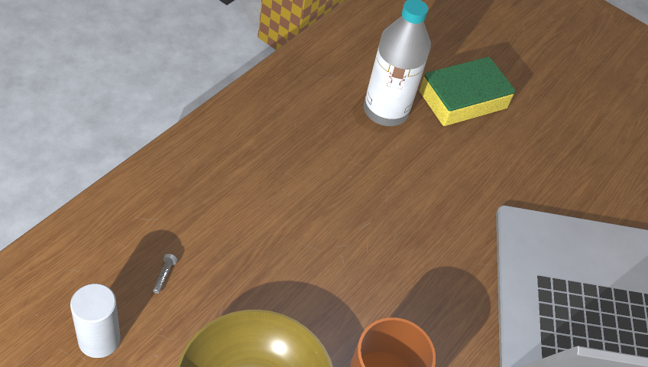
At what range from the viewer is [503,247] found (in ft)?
3.36

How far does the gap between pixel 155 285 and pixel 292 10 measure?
129.1 cm

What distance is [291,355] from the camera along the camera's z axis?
89.5 cm

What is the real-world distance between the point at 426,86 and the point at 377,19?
0.544 ft

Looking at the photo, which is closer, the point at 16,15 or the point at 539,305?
the point at 539,305

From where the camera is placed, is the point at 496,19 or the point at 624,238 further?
the point at 496,19

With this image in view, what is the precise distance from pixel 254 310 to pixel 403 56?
0.37 meters

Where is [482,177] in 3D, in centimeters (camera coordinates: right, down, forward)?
(21.0, -0.9, 110.4)

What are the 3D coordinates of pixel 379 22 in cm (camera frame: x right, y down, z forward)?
(8.4, -24.3, 126.1)

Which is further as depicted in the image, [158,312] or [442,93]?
[442,93]

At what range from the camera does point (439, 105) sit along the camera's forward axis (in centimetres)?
114.2

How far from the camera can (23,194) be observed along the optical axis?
6.072 feet

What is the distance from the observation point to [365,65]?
1201mm

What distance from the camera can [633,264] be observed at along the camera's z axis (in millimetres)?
1036

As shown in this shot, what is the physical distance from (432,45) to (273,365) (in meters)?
0.58

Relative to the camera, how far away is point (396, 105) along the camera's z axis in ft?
3.62

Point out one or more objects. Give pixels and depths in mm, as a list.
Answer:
- sponge (466, 91): 1144 mm
- bolt (164, 271): 940 mm

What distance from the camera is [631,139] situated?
1.19 metres
